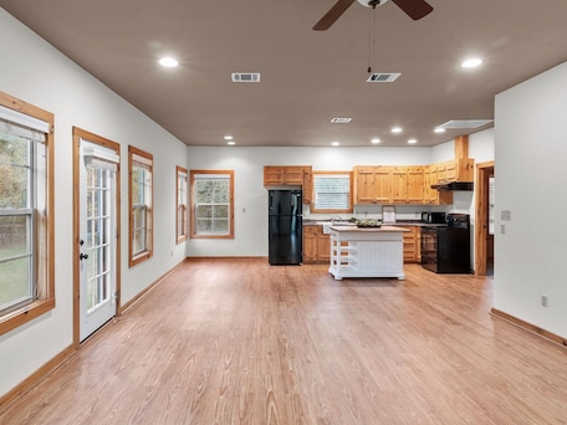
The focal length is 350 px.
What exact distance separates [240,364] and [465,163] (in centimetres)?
602

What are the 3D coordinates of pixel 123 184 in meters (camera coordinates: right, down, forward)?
(-2.00, -0.35, 4.30)

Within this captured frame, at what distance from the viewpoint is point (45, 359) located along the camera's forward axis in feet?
8.79

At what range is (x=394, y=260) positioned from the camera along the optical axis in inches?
250

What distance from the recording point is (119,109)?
4.21 meters

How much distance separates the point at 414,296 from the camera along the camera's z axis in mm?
5209

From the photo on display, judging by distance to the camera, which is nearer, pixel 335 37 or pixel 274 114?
pixel 335 37

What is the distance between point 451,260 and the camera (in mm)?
6940

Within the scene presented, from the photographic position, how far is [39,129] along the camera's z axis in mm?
2600

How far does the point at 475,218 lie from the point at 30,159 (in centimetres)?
703

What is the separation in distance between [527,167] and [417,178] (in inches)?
168

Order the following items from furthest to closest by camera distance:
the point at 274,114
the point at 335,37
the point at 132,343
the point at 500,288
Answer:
1. the point at 274,114
2. the point at 500,288
3. the point at 132,343
4. the point at 335,37

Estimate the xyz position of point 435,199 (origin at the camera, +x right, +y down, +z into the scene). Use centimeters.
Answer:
(335, -29, 791)

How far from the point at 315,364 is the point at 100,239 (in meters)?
2.64

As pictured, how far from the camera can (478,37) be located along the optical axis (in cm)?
286

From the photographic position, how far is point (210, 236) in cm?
816

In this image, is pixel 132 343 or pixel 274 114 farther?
pixel 274 114

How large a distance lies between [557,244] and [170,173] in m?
5.84

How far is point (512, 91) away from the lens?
4099mm

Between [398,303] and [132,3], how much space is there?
14.6 feet

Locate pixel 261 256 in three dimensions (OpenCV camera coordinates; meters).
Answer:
(-0.53, 1.05, 8.34)

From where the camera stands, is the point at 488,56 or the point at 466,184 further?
the point at 466,184

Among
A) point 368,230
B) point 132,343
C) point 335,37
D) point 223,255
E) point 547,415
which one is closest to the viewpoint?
point 547,415
